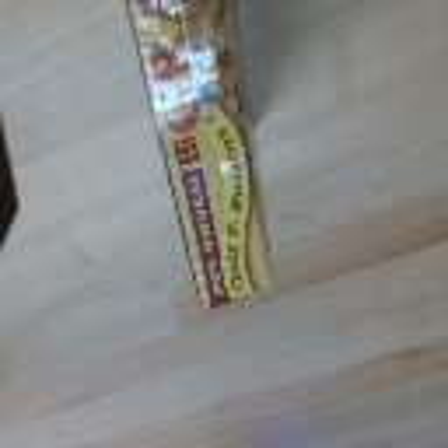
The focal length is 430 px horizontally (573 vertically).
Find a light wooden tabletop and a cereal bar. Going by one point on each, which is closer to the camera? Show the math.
Light wooden tabletop: at (358, 159), depth ≈ 31.6 cm
Cereal bar: at (215, 166), depth ≈ 17.8 cm
Compare the depths: 17.8 < 31.6
Answer: cereal bar
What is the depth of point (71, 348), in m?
0.387
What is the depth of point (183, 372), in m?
0.399
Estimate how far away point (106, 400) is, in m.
0.412
